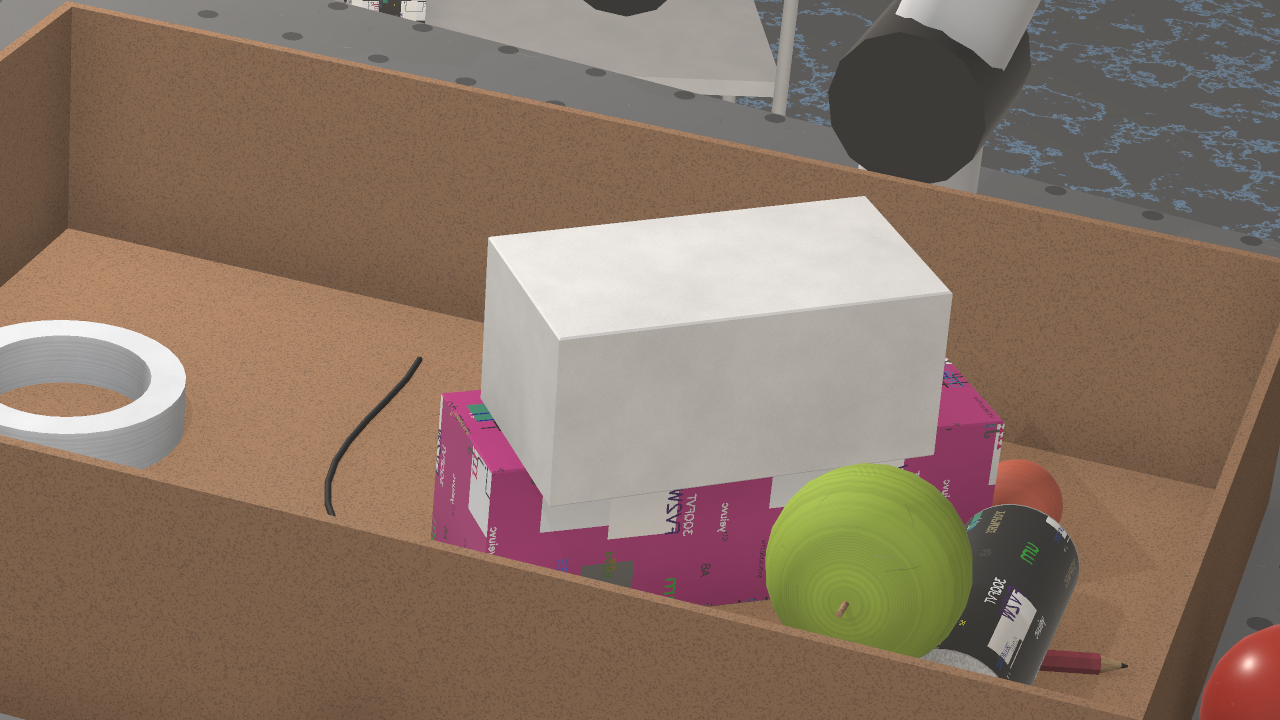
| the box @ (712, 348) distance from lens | 1.45 meters |
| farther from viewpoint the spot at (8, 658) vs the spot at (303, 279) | The spot at (303, 279) |
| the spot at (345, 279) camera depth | 1.77 meters |
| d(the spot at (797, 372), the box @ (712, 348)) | 0.04 meters |
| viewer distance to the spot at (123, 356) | 1.65 meters |
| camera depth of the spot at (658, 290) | 1.46 meters |
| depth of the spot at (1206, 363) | 1.65 meters |
